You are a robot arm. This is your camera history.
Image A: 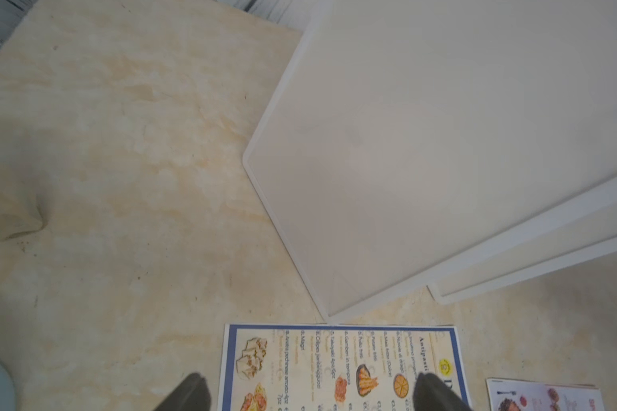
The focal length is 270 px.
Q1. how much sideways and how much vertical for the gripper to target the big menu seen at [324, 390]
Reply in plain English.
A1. Getting the TCP in line with the big menu seen at [324, 390] takes 2.2 cm right and 17.7 cm down.

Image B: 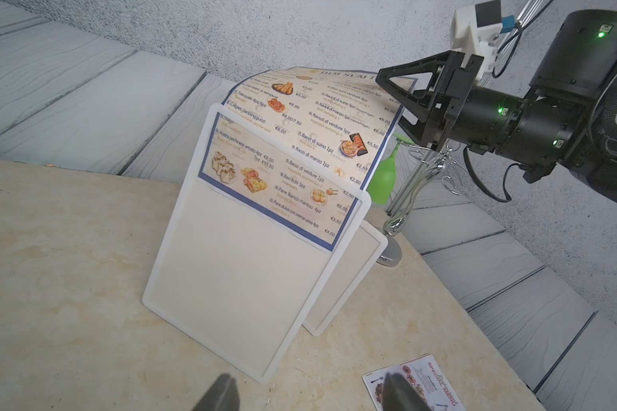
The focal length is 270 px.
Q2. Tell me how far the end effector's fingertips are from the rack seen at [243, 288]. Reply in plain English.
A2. The gap between the jaw tips and the rack seen at [243, 288] is about 28.1 cm.

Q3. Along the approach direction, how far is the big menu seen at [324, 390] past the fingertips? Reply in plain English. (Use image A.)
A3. Moving straight along its axis, the tool tip reaches the level of the big menu seen at [324, 390] after 11.6 cm.

